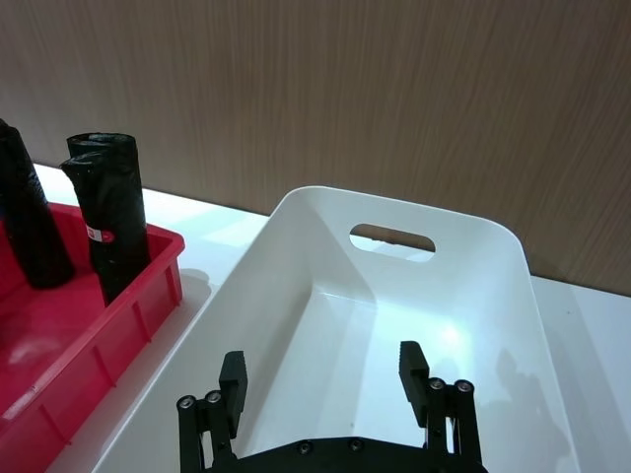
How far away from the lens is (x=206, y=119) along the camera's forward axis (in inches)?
18.18

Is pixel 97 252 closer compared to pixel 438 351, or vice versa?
pixel 97 252

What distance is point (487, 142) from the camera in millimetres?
380

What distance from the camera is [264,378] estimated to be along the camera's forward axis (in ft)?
1.05

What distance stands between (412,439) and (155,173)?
1.475 feet

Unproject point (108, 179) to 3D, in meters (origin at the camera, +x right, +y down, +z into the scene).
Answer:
(-0.152, -0.042, 0.286)

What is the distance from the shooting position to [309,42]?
37.9cm

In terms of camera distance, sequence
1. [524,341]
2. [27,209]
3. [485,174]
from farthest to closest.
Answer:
[485,174] > [27,209] > [524,341]

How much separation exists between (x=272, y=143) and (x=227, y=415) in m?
0.36

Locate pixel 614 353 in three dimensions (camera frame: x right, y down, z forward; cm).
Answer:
(28.4, 11.0, 36.3)

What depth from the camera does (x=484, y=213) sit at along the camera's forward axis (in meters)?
0.42

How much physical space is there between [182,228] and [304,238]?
19.6cm

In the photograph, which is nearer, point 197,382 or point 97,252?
point 197,382

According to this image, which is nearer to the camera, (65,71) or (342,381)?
(342,381)

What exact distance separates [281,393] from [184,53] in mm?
364

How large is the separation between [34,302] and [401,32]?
1.398ft

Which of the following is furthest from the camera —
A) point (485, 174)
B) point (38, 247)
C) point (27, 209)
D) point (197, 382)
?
point (485, 174)

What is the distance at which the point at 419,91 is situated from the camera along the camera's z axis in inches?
14.69

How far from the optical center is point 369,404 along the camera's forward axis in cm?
30.9

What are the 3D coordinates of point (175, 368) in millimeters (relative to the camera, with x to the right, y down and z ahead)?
(-72, 69, 202)

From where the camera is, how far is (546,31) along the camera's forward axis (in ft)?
1.04

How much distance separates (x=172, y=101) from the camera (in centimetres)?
46.1

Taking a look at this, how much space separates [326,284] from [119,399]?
0.21 meters
